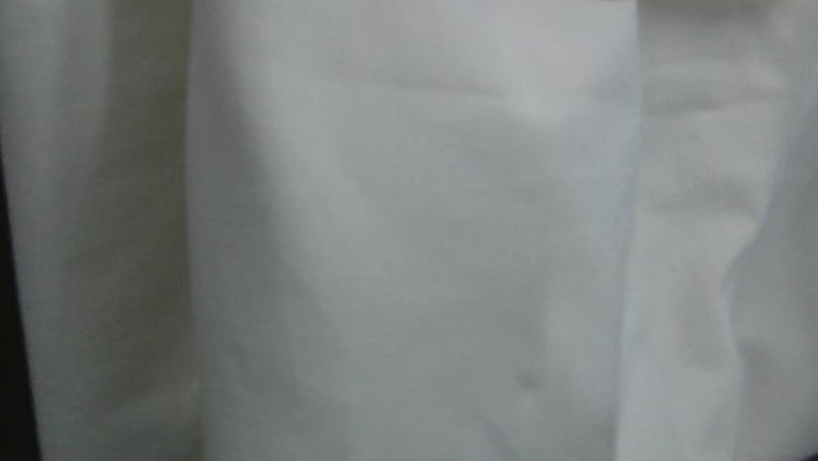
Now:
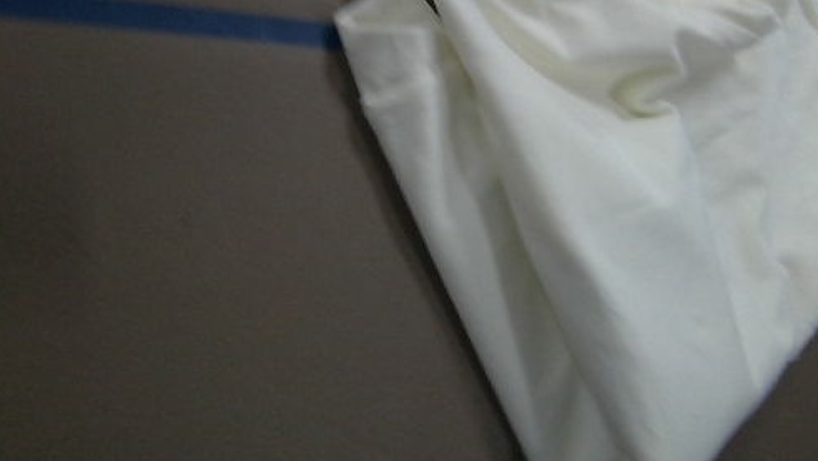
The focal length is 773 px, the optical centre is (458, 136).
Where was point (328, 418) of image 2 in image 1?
out of view
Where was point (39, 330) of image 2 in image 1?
out of view
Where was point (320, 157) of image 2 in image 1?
out of view
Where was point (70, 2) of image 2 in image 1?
out of view
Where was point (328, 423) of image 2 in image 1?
out of view
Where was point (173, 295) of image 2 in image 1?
out of view
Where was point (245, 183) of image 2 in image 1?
out of view
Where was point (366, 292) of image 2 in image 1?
out of view
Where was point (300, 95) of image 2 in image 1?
out of view
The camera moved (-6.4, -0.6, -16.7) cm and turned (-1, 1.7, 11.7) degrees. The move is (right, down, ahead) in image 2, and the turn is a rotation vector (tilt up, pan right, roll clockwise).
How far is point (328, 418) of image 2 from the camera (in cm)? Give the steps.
Match in image 1: out of view, so can't triangulate
Depth ≈ 26.7 cm
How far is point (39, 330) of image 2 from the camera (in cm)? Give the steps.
Match in image 1: out of view, so can't triangulate
Depth ≈ 22.4 cm
